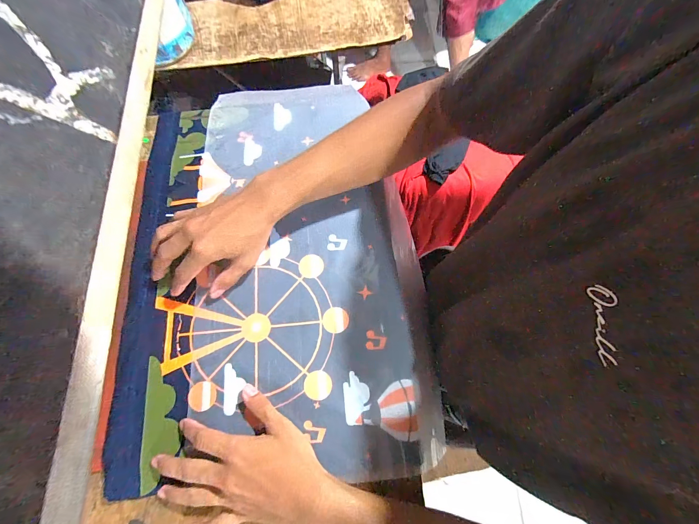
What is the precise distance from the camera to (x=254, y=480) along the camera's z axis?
0.264 metres

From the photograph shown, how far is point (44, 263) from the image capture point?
67 millimetres

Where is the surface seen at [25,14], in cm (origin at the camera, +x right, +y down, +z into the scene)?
(-8.0, -6.1, 7.4)

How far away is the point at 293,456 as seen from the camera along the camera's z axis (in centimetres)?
27.6

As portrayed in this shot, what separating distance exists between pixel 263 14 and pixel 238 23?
0.055 meters

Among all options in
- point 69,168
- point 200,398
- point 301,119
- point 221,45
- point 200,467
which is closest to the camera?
point 69,168

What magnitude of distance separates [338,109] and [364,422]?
42.6 cm

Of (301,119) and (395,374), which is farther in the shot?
(301,119)

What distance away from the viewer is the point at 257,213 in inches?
12.53

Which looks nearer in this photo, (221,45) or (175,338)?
(175,338)

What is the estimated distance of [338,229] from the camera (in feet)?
1.254

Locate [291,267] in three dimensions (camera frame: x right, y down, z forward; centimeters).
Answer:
(-7.2, 0.6, 37.0)

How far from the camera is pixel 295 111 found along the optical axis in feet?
1.464

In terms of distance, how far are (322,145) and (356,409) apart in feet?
0.961

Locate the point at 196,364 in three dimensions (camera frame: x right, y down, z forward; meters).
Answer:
(-0.174, 0.117, 0.339)

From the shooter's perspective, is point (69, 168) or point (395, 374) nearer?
point (69, 168)

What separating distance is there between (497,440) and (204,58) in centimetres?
72.8

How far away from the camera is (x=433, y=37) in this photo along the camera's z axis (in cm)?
167.4

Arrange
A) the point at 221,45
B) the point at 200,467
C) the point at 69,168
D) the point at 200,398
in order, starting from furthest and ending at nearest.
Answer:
1. the point at 221,45
2. the point at 200,398
3. the point at 200,467
4. the point at 69,168

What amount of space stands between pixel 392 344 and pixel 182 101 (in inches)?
29.09

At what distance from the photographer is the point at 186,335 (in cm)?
34.8

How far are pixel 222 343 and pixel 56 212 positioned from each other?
0.304 meters

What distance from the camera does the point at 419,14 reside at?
1.646 meters
